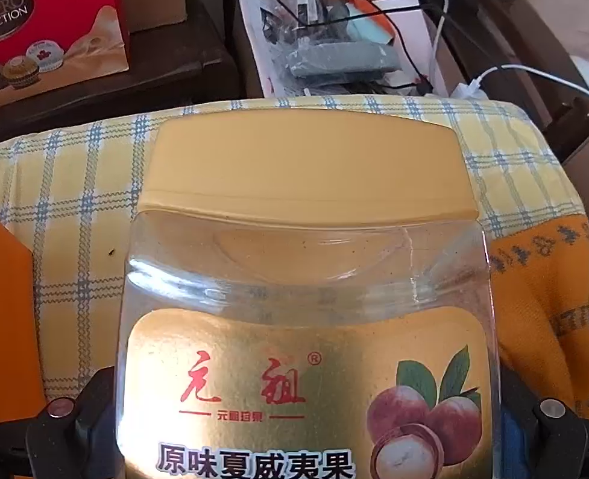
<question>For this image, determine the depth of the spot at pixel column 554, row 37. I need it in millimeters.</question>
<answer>It's about 396 millimeters away.</answer>
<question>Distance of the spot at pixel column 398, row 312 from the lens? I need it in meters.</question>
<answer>Close to 0.075 meters.</answer>
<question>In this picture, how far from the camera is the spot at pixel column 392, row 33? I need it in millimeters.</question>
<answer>It's about 520 millimeters away.</answer>
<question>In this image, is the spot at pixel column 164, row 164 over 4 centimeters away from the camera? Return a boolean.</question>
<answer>True</answer>
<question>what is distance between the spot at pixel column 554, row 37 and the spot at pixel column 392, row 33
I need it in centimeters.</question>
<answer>approx 26.6 centimeters</answer>
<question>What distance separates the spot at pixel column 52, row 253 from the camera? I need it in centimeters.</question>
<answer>About 16.5 centimeters.</answer>
